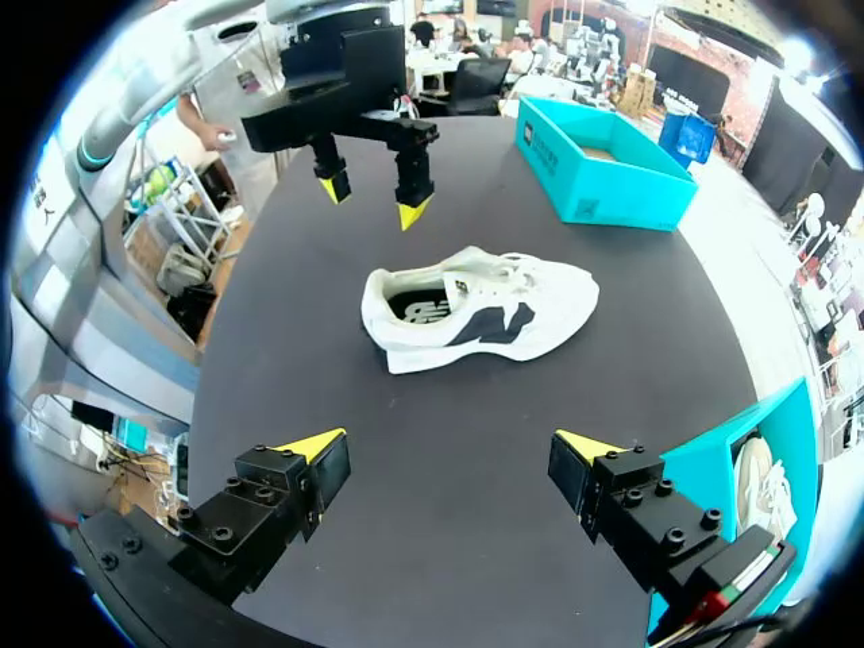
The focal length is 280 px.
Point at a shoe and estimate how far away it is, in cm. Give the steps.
Pixel: (515, 307)
Endpoints: (474, 248), (485, 351)
Size in pixels = sqrt((485 - 474)^2 + (351 - 248)^2) = 104 px
Real size: about 11.5 cm
Depth = focal length * real size / size in pixels = 280 * 11.5 / 104 = 31.0 cm
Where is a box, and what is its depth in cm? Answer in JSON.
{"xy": [640, 188], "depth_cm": 37.3}
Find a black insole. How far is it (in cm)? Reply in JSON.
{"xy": [421, 307], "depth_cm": 32.5}
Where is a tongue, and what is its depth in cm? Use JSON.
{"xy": [456, 282], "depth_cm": 28.0}
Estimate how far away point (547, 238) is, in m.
0.440
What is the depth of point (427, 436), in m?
0.298
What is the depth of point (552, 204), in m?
0.485
